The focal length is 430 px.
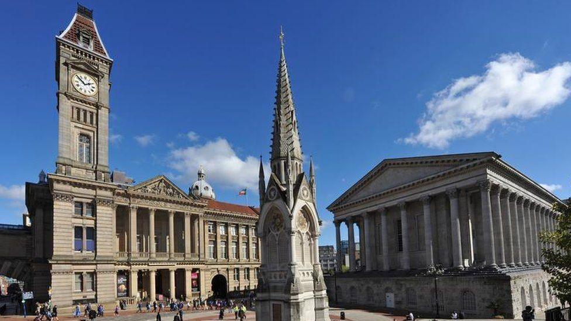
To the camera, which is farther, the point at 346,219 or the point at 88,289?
the point at 346,219

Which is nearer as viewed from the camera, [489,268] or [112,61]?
[489,268]

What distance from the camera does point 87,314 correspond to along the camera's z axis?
4594 centimetres

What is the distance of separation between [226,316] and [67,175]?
2431 centimetres

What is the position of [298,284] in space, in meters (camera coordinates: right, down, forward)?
(0.71, 6.96, 24.05)

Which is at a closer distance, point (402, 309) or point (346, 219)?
point (402, 309)

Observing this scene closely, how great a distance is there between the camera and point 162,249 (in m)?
65.1

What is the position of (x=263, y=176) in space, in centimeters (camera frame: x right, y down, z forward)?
(-140, 105, 2739)

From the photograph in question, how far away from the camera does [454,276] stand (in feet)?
153

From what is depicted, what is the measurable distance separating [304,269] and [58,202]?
115 ft

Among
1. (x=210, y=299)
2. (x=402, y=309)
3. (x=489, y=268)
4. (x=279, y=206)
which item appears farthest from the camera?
(x=210, y=299)

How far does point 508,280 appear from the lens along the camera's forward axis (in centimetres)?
4069

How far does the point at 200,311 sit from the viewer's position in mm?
54375

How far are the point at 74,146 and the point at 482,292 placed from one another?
47996 mm

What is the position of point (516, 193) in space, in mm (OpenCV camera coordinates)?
(28523, 4049, 52969)

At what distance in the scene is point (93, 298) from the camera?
4956 cm

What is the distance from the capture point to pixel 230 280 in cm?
7538

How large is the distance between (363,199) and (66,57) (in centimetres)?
4444

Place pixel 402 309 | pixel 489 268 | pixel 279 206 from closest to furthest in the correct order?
pixel 279 206 → pixel 489 268 → pixel 402 309

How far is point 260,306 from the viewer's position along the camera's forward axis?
25.5 meters

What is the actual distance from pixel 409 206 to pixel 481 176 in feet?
43.6

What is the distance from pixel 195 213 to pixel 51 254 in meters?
21.7

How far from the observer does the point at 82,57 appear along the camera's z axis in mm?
53594
